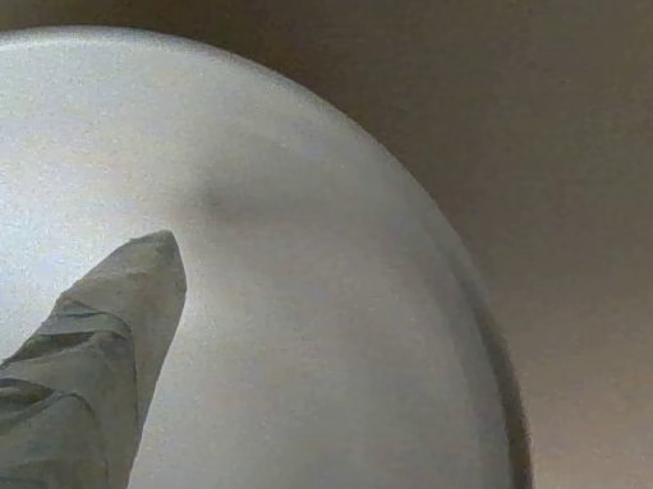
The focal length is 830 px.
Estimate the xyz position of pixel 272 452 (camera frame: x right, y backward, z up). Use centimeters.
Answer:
(-1.0, -15.1, -3.8)

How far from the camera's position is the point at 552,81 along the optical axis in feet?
0.548

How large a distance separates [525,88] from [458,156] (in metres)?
0.020

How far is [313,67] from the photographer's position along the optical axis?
0.578 ft

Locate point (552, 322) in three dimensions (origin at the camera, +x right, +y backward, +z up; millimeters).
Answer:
(44, -156, -15)

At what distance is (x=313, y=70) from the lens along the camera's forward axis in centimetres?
17.6

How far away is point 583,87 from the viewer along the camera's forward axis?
6.52 inches

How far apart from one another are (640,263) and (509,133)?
37 mm

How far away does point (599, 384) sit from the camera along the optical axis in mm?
151

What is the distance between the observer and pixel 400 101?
6.74 inches

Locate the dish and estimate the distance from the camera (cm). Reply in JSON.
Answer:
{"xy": [317, 376], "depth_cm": 14.8}

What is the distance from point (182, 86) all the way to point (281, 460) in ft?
0.224

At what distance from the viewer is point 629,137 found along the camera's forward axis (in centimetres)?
16.1

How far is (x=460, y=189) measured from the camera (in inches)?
6.50
